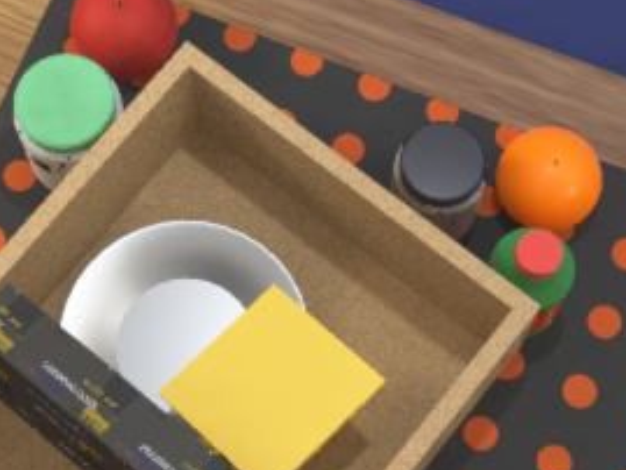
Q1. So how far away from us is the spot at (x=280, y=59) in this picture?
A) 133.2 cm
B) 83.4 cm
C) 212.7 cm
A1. A)

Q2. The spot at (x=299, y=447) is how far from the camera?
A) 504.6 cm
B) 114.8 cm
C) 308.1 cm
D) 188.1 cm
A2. B)

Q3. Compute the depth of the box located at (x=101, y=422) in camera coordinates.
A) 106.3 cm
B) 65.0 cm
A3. A)

